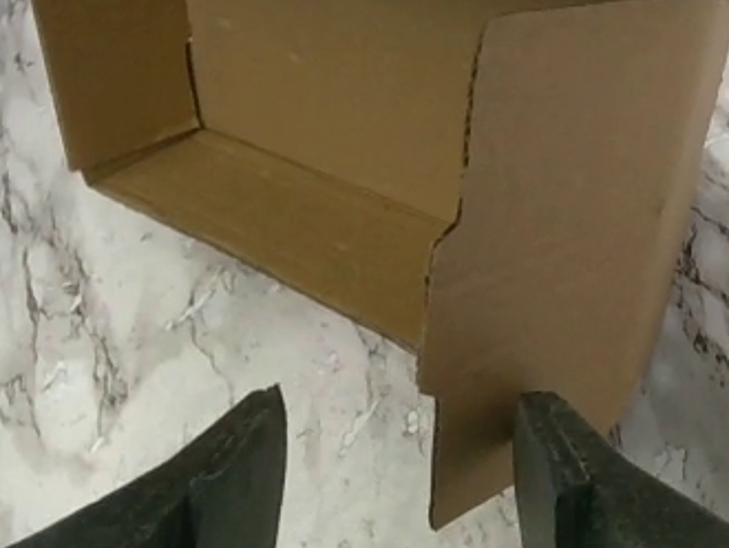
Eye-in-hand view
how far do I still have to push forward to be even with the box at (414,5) That'd be 97mm.
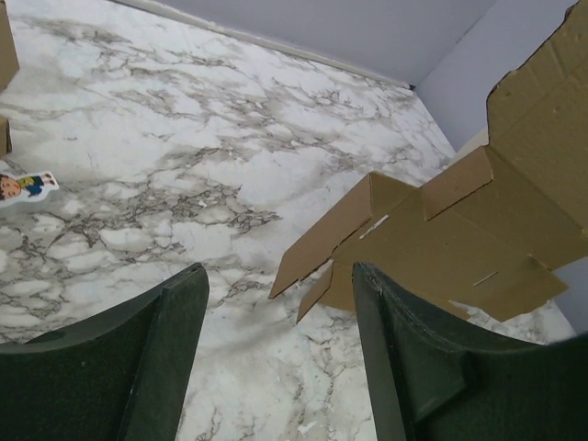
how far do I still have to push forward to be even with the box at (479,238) That'd be 101mm.
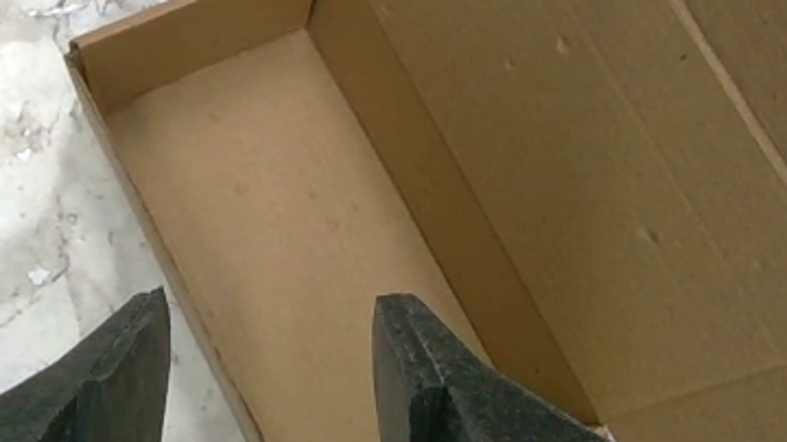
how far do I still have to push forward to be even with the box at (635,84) That'd be 76mm.
